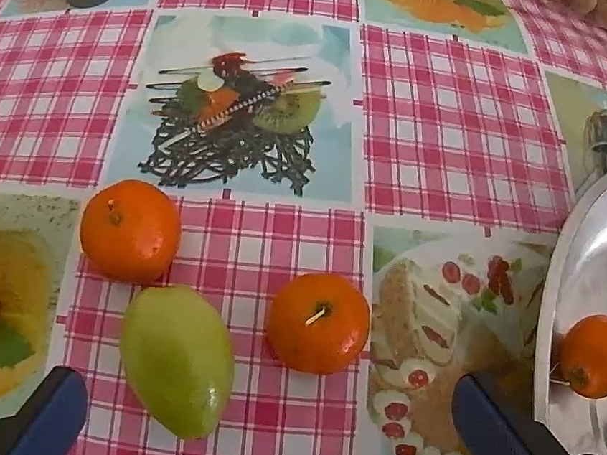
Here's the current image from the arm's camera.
(1) If this photo were flipped top to bottom, which half would the green fruit near column 176, row 349 appear in, left or right?
Solution: left
(2) Hit the green fruit near column 176, row 349 from its left side, as seen in the image: would it move toward the picture's middle?
Solution: yes
